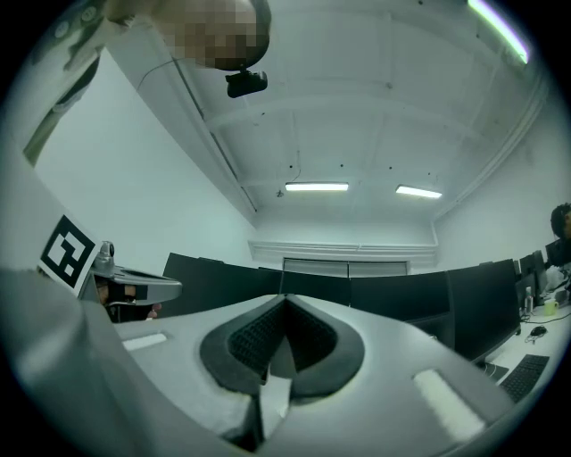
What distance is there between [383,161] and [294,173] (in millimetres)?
1903

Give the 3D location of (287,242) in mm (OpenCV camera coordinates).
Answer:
(49, 375, 3331)

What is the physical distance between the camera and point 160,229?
3.829 ft

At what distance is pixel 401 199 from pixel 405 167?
1017 mm

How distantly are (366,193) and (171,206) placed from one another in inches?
148.83

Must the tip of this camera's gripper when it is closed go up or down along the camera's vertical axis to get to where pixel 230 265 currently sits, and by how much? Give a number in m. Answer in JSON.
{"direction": "down", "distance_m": 0.068}

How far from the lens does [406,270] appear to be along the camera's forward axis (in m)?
2.92

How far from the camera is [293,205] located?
3.86 m

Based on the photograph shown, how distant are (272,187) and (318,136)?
167.6 centimetres

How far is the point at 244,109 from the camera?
5.399 ft

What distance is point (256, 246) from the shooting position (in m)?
3.65

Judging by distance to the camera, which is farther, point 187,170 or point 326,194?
point 326,194

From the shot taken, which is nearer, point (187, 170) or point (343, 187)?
point (187, 170)

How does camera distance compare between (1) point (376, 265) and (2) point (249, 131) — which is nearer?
(2) point (249, 131)

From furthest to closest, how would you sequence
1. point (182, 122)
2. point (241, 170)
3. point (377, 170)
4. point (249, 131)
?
1. point (241, 170)
2. point (377, 170)
3. point (249, 131)
4. point (182, 122)

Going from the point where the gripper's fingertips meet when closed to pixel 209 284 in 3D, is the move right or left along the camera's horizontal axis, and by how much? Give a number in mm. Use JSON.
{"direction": "left", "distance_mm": 240}

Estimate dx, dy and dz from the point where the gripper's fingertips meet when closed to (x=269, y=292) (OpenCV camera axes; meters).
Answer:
(-0.036, 0.121, 0.233)

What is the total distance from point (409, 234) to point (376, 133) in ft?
8.89

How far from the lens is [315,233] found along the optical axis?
3.44 metres

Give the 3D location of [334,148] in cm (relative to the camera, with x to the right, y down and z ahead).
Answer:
(91.1, -148.4, 225.7)

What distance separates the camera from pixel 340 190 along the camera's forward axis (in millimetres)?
3073

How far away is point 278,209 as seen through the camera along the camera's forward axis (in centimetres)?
399.2

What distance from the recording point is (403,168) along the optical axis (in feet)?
7.23

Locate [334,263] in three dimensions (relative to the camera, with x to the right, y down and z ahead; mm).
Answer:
(1323, 1000, 3509)

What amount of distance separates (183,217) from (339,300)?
6.224 feet

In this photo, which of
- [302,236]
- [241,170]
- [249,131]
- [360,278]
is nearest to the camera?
[360,278]

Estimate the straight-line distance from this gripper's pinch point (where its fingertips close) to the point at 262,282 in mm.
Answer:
275
